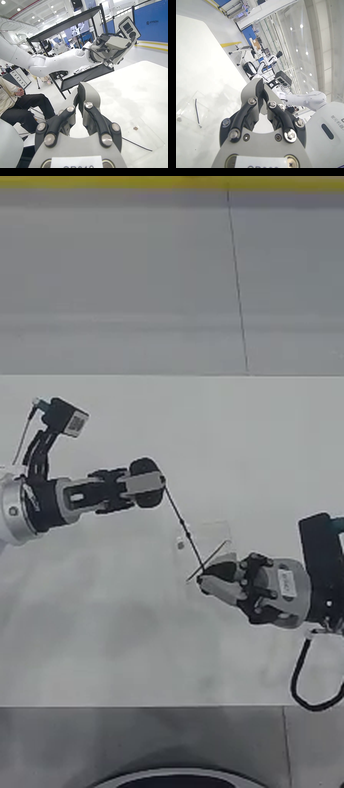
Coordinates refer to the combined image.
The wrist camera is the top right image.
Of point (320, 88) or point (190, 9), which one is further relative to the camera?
point (320, 88)

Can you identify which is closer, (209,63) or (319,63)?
(209,63)

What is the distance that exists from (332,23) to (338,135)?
4.241 m

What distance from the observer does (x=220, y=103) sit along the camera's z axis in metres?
0.365

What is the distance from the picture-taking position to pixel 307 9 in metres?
3.199

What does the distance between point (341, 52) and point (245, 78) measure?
13.084ft

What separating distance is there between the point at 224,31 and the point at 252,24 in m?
2.867

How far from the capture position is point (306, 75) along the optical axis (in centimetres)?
550.3

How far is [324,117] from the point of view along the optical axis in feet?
1.103

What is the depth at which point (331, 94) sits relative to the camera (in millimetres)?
4388

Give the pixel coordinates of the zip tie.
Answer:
(197, 111)

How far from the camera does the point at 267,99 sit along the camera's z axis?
10.1 centimetres

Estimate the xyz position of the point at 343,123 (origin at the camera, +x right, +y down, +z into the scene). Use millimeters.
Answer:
(337, 162, 265)

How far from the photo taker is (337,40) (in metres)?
2.674

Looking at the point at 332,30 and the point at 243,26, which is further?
the point at 243,26

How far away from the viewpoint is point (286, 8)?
413.8 centimetres

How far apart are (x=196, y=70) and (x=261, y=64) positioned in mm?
2647

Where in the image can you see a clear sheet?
[184,109]

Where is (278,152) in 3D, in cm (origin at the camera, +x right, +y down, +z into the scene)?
(1.3, 4.9, 5.1)
